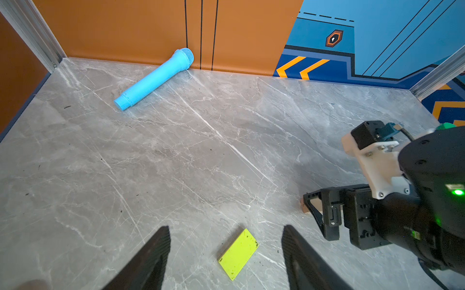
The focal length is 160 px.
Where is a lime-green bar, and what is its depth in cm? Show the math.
Location: (238, 253)
Edges: (229, 247), (247, 261)
Size in the image = sqrt((247 - 229)^2 + (261 - 247)^2) = 23 px
Physical size: about 3.2 cm
Depth = focal length * physical size / size in the image = 160 * 3.2 / 23 = 22.3 cm
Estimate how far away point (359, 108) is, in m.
0.495
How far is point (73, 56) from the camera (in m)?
0.446
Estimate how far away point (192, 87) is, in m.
0.429
